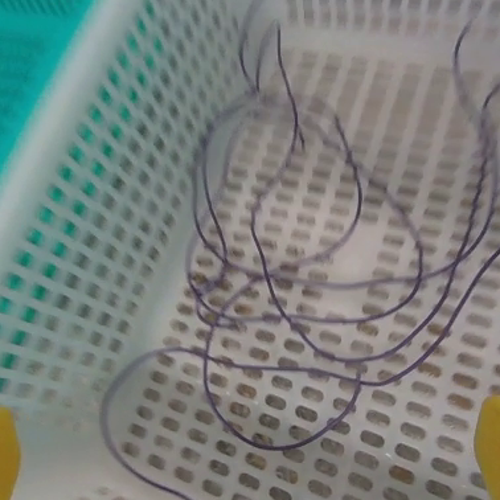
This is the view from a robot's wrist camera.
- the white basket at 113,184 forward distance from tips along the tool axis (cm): 17.2
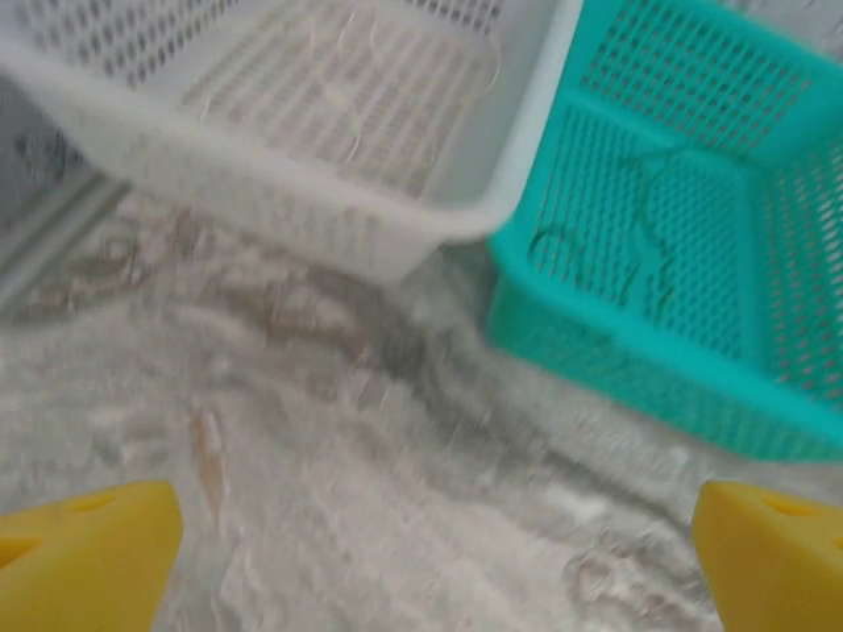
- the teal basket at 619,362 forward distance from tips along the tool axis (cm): 14.6
